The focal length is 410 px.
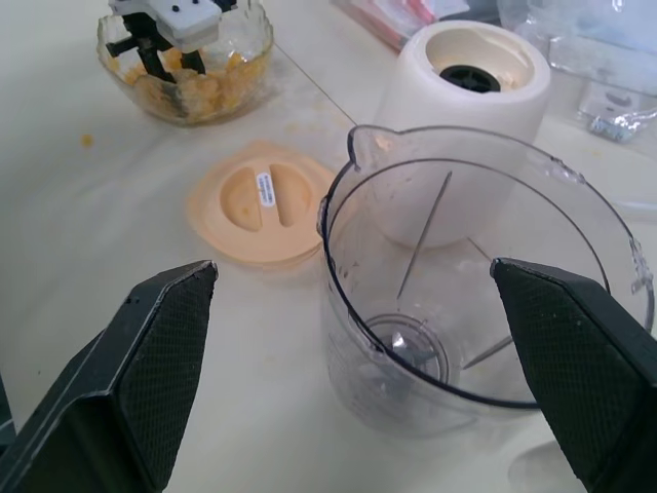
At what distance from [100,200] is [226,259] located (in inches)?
5.15

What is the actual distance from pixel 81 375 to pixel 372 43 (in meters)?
0.561

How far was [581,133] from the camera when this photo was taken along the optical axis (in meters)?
0.472

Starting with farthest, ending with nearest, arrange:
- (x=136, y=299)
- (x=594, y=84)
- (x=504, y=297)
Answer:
(x=594, y=84) → (x=504, y=297) → (x=136, y=299)

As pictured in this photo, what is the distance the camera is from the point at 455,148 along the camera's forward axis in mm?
199

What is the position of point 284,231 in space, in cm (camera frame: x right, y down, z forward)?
(-3.2, -1.0, 32.7)

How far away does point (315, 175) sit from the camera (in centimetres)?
36.8

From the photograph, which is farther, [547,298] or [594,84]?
[594,84]

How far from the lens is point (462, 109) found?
0.268 meters

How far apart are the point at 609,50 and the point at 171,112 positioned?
0.519 meters

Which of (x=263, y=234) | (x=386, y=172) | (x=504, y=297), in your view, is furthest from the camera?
(x=263, y=234)

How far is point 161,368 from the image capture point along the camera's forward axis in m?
0.067

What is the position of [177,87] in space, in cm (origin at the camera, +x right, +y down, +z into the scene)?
(-13.3, -14.2, 36.6)

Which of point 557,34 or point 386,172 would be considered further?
point 557,34

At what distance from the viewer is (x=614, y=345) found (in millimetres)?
61

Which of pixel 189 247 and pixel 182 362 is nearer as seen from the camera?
pixel 182 362

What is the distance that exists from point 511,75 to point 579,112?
245mm

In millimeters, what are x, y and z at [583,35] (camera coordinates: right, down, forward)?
(324, -261, 504)

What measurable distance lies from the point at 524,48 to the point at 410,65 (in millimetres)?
92

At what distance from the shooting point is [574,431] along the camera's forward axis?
7.0 centimetres

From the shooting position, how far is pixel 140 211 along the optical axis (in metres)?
0.353

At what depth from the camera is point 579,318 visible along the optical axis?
0.224ft

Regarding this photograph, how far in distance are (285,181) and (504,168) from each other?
20.5cm
